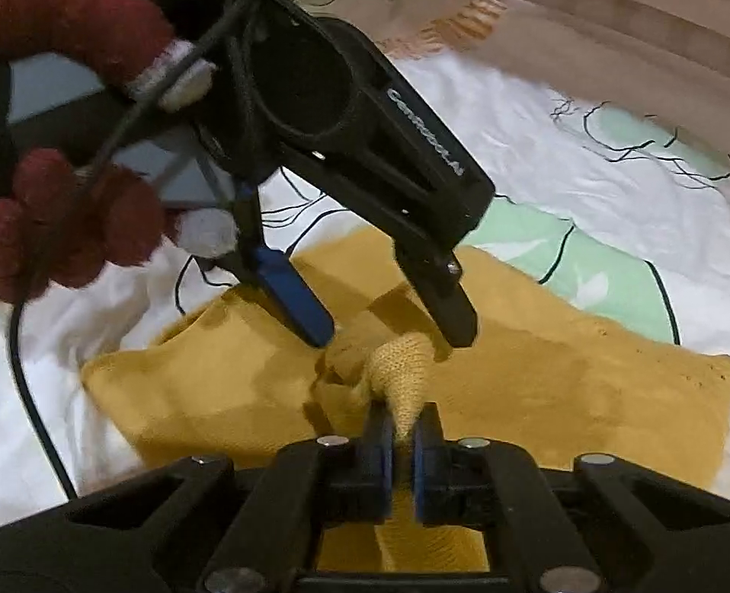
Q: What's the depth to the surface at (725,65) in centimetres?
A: approximately 78.7 centimeters
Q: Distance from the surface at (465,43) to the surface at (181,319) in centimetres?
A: approximately 77.1 centimeters
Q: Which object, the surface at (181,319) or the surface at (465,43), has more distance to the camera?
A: the surface at (465,43)
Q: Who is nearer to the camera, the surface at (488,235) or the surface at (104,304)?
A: the surface at (104,304)
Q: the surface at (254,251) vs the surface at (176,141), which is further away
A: the surface at (254,251)
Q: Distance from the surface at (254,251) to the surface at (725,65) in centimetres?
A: approximately 95.8 centimeters
